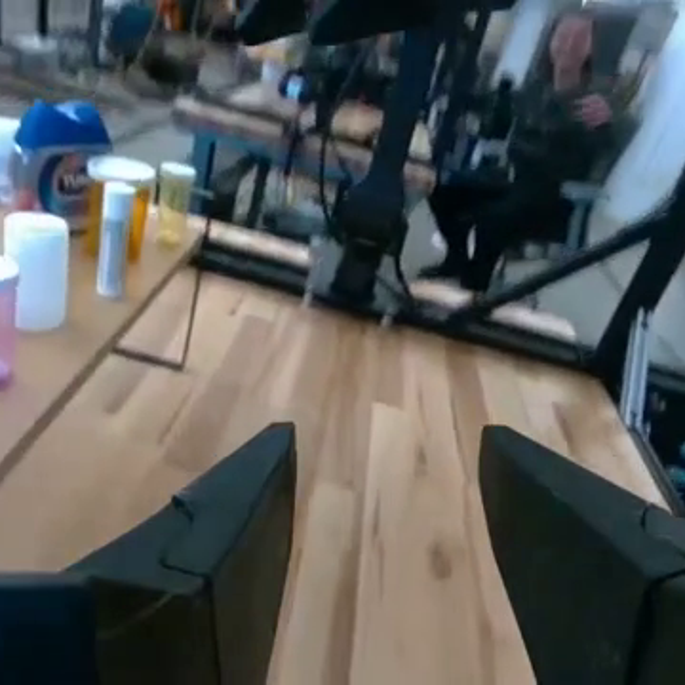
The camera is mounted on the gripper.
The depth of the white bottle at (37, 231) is 32.5 centimetres.
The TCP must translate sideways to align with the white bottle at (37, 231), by 17.3 centimetres left.
